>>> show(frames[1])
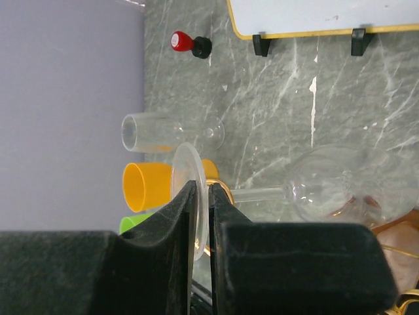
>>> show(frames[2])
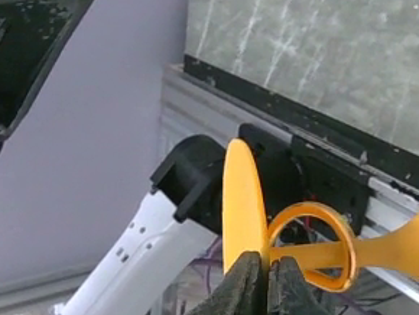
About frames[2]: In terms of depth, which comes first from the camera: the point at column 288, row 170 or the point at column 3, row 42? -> The point at column 3, row 42
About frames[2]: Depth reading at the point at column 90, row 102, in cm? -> 76.9 cm
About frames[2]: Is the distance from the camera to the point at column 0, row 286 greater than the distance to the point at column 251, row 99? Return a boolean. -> True
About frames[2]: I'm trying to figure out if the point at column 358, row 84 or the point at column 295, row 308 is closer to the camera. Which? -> The point at column 295, row 308
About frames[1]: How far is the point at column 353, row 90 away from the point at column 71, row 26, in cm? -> 64.5 cm
